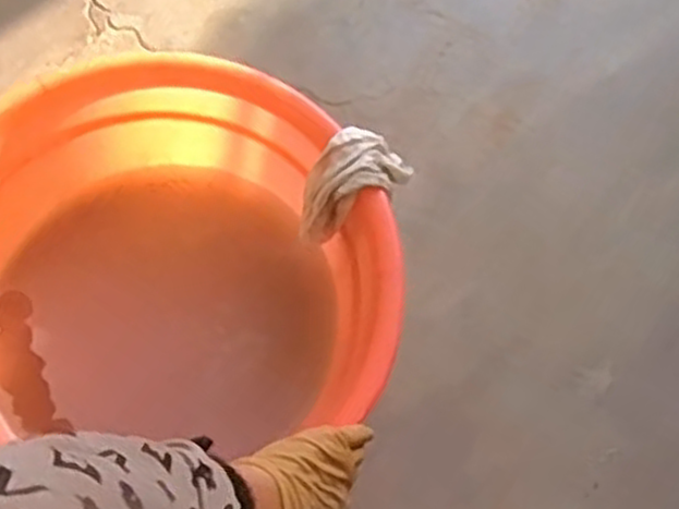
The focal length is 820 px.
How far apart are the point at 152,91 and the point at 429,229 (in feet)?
0.98

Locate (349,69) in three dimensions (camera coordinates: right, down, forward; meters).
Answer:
(0.011, -0.206, 0.909)

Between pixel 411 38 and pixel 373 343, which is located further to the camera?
pixel 411 38

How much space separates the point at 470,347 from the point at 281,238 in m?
0.21

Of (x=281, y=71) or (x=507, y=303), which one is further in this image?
(x=281, y=71)

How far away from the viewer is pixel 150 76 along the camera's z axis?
736 mm

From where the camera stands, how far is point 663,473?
751mm

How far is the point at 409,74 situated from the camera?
90.9 cm

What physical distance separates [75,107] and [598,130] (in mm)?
549

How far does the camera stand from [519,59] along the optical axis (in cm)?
93.2

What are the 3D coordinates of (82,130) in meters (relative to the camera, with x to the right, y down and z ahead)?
(-0.237, -0.115, 0.758)

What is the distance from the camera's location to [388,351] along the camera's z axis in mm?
644

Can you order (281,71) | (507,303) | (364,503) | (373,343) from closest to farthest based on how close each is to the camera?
(373,343), (364,503), (507,303), (281,71)

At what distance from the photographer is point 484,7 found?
0.95 metres

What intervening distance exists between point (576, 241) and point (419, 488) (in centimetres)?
30.1

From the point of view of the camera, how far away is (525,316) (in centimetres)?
81.5

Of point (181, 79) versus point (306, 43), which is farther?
point (306, 43)

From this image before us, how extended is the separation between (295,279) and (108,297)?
172mm

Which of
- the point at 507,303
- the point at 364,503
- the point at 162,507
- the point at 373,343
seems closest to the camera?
the point at 162,507

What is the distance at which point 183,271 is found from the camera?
76.8 cm

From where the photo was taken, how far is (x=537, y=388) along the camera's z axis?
787mm

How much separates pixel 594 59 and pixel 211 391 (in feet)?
1.88

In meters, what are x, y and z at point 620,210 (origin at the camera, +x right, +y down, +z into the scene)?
(0.296, -0.046, 0.865)
